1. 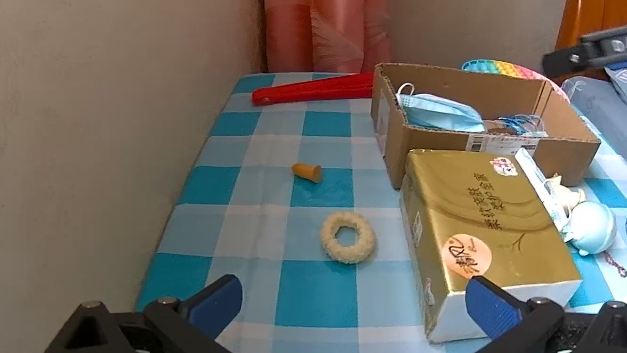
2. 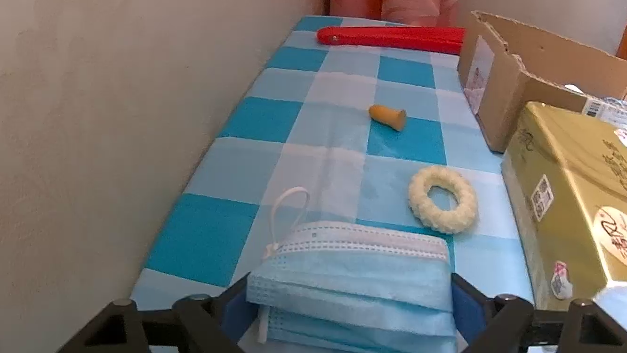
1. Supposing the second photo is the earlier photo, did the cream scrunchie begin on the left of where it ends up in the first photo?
No.
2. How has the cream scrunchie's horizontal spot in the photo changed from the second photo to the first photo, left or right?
Left.
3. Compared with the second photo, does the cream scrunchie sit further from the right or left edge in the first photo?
Right.
